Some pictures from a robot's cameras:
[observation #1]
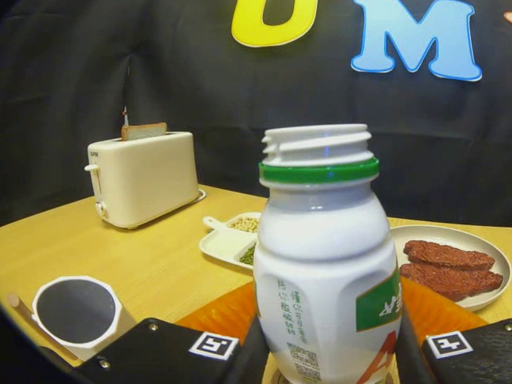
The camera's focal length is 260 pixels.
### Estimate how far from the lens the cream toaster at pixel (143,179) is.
43.0 centimeters

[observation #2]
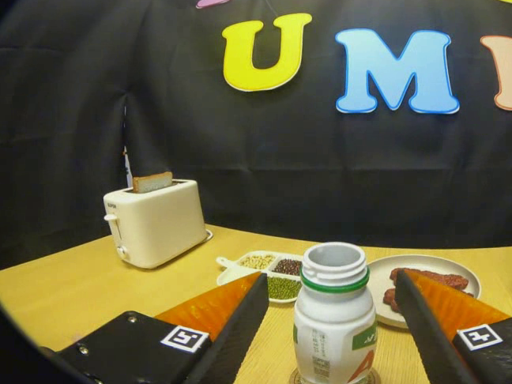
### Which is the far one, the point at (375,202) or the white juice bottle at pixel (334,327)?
the point at (375,202)

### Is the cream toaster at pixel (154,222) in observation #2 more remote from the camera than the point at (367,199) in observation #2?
nope

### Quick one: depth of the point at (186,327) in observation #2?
9.1 centimeters

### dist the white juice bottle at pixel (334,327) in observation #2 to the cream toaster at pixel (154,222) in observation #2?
43.7 centimeters

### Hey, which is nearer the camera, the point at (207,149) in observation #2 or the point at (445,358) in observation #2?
the point at (445,358) in observation #2

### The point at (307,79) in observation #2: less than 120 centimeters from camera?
yep

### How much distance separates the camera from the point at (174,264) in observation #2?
49.2 centimeters

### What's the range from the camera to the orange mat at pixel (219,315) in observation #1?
10.0 centimeters

